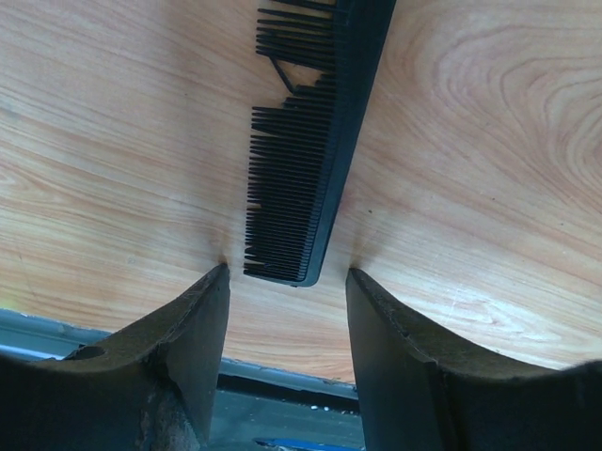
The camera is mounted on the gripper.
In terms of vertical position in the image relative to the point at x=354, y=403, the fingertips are further up.
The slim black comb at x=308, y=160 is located 5 centimetres from the end effector's fingertips.
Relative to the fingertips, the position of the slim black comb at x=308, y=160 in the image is higher.
